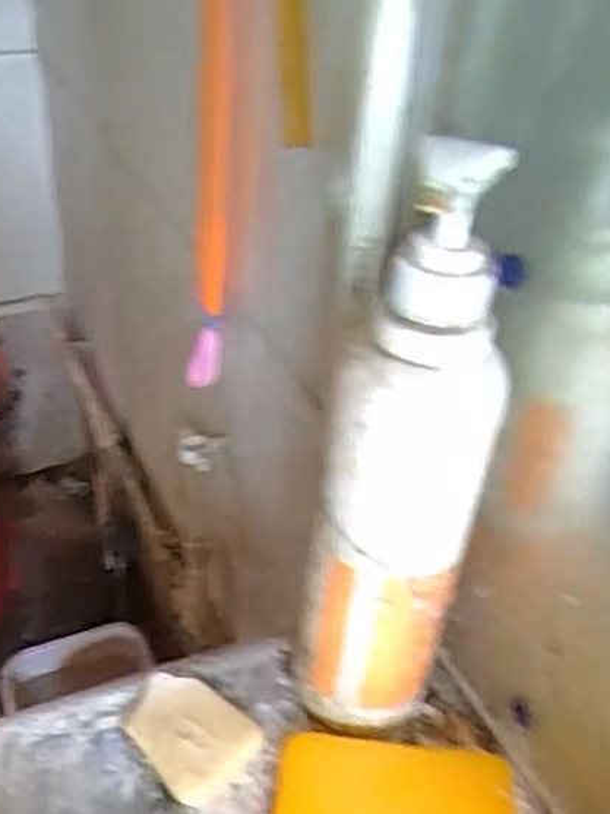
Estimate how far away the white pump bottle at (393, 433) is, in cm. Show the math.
Endpoints: (464, 140), (364, 729)
True size ≈ 24.1 cm
Size in the image = √((464 - 364)² + (729 - 140)²) = 597 px
Focal length ≈ 850 px
Distance = focal length × true size / size in the image = 850 × 24.1 / 597 = 34.3 cm
